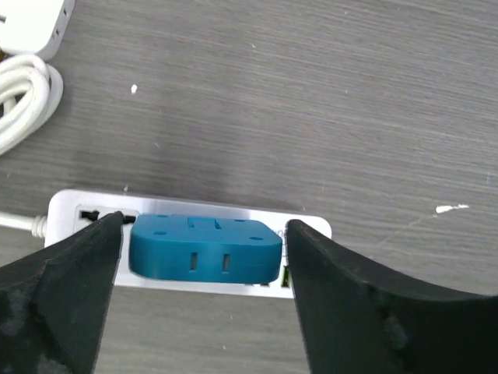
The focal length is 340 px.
> From the camera's viewpoint, should the white power strip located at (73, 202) be moved right or left to close the sideways gap to the blue folding plug?
Right
> Sorting objects by depth in ascending order, with depth measured from the camera, which comes last, the blue folding plug or the white power strip?
The white power strip
> If you cut the photo in half but wanted to keep the white power strip, which half would you keep, left or right?
Left
> If the camera faces along -z, as in OpenGL, which would have the smaller z coordinate, the blue folding plug or the white power strip?
The white power strip
